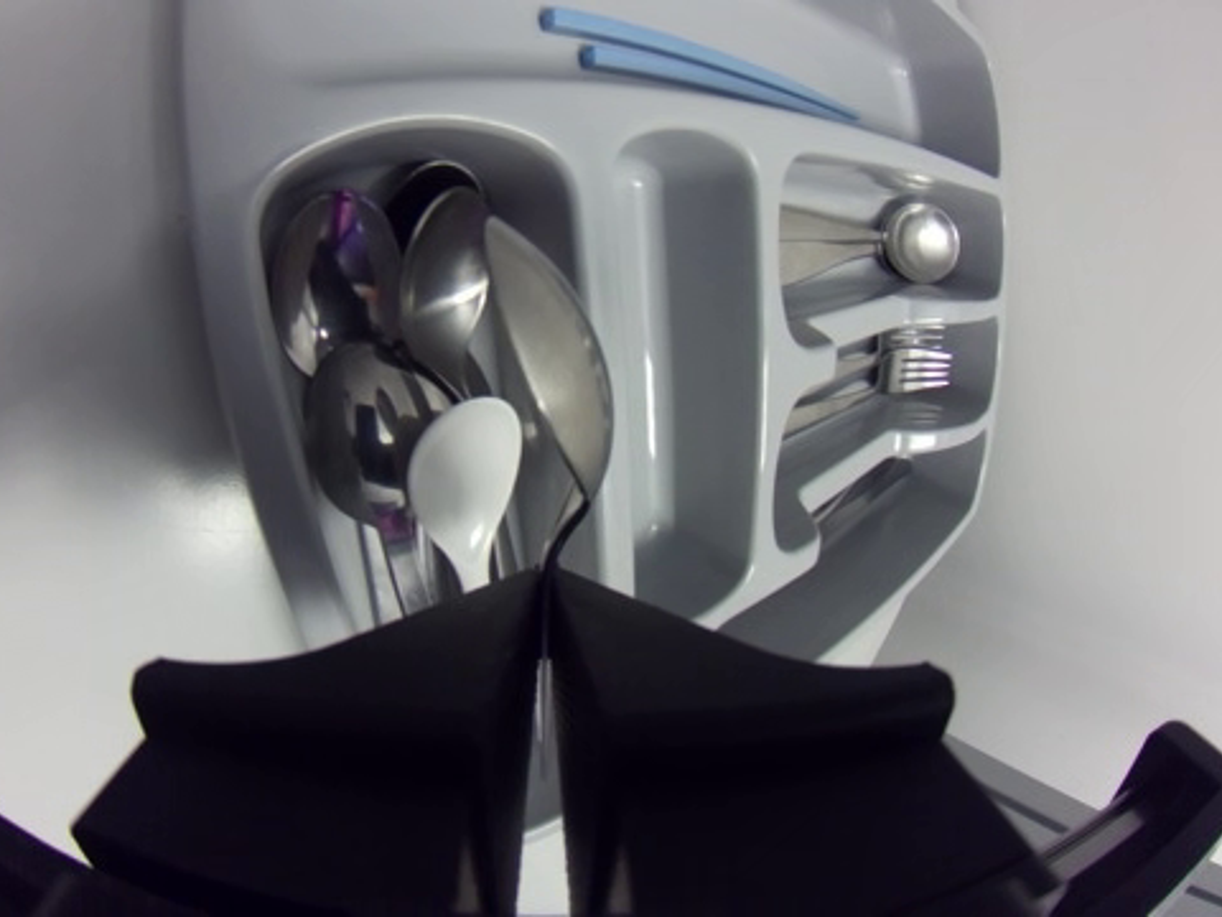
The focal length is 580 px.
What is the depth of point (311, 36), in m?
0.098
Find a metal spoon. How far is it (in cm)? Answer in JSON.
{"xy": [441, 278], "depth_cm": 10.6}
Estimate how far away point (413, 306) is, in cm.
10.5
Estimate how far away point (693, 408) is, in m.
0.158
